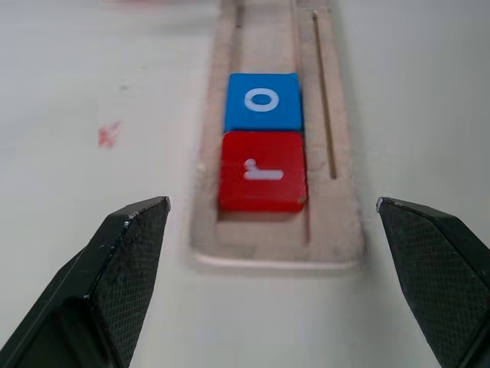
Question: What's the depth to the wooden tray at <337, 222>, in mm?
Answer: 106 millimeters

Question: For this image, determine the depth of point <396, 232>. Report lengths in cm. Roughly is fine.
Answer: 9 centimeters

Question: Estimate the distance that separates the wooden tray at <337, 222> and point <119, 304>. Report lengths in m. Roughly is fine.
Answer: 0.07 meters

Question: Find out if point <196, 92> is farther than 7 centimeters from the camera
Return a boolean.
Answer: true

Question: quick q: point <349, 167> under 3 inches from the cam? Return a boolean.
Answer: false

